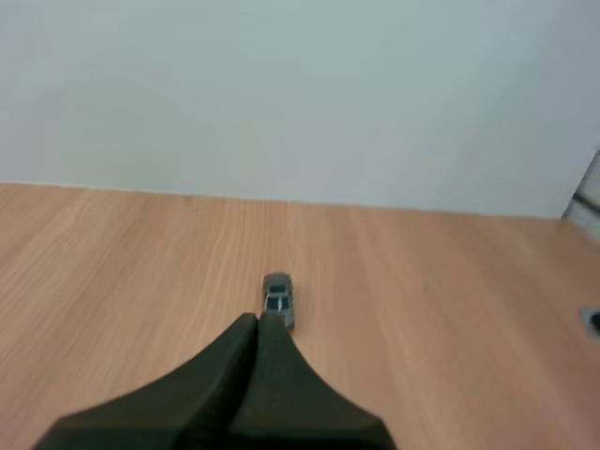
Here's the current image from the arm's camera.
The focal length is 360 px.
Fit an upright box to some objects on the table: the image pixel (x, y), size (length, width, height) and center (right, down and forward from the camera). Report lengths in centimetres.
1. gray toy car: [277, 297]; [5.5, 2.5, 2.1]; [-1.9, 6.7, 31.6] cm

